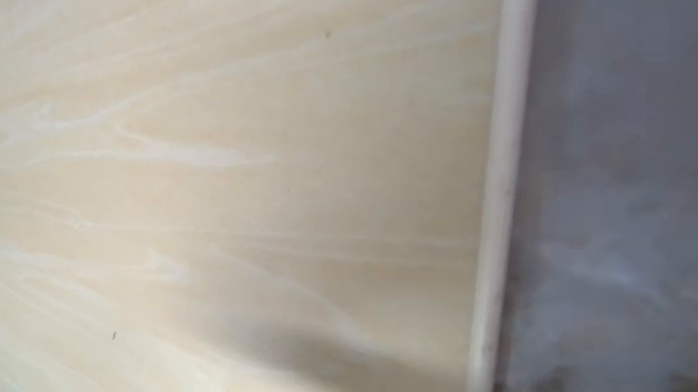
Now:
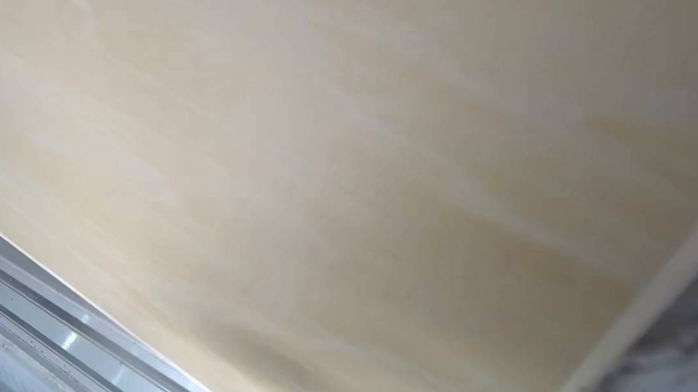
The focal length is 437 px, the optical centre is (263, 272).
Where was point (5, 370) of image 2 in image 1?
out of view
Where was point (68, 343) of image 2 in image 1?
out of view
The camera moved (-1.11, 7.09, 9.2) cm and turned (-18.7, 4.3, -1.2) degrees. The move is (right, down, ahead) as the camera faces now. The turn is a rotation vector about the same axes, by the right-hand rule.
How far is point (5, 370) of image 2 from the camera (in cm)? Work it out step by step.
Match in image 1: out of view, so can't triangulate
Estimated depth ≈ 28.7 cm
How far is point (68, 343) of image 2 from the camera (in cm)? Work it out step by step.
Match in image 1: out of view, so can't triangulate
Estimated depth ≈ 20.2 cm
